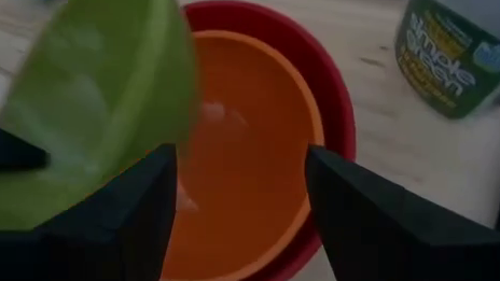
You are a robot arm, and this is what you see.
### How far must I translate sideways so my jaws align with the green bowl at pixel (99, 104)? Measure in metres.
left: 0.102

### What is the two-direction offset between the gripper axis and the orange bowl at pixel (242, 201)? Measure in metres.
right: 0.019, down: 0.146

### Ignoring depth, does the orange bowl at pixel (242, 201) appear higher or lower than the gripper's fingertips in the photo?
Lower.

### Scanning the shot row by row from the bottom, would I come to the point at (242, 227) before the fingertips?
Yep.

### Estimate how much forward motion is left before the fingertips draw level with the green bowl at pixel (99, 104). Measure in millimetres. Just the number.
172

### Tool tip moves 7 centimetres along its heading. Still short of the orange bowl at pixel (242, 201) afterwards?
Yep.

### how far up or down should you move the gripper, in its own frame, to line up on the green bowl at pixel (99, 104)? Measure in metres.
down: 0.053

